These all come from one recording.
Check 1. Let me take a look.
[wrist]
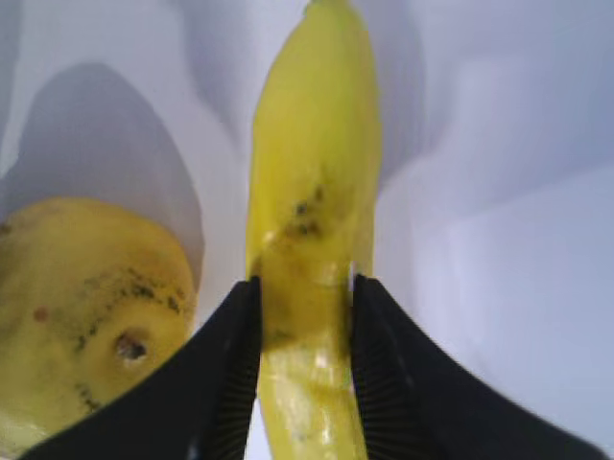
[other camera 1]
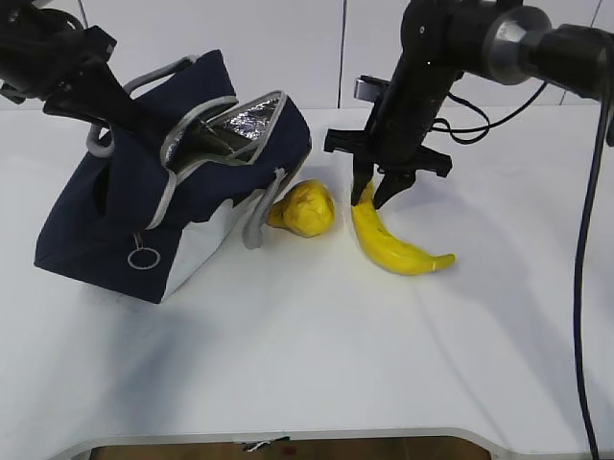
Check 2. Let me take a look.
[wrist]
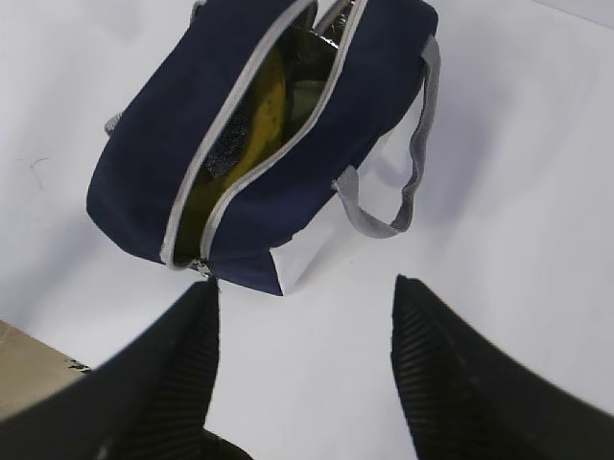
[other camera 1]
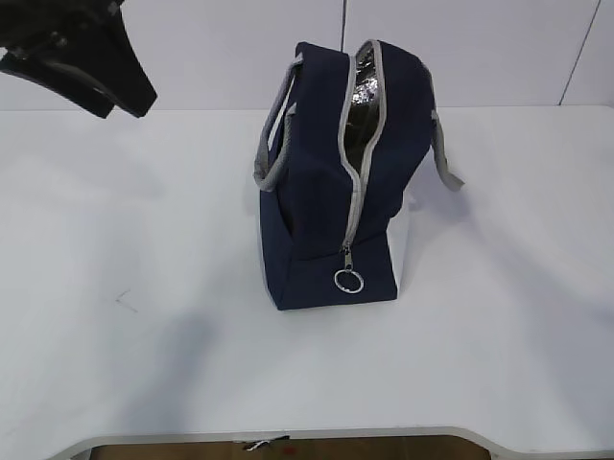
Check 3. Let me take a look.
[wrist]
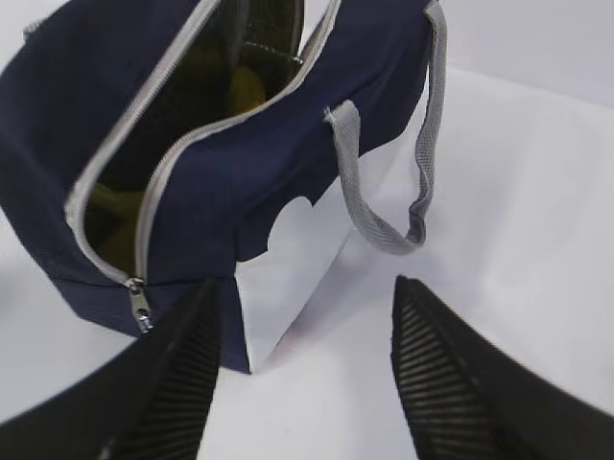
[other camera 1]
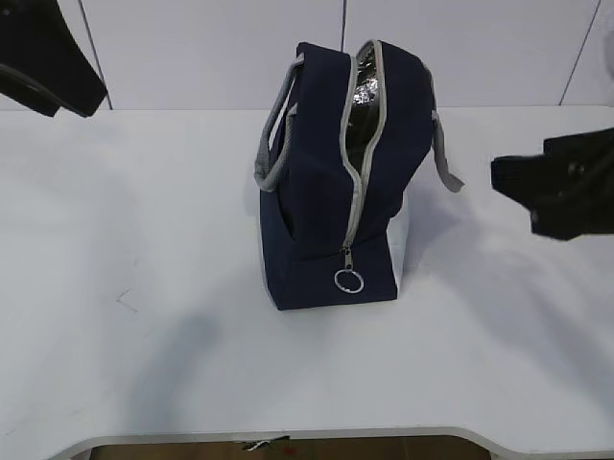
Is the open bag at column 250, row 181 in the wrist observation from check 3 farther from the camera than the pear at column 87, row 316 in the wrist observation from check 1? Yes
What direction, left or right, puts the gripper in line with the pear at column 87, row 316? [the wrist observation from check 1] Left
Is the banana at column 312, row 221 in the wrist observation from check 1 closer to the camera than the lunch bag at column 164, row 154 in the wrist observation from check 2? Yes
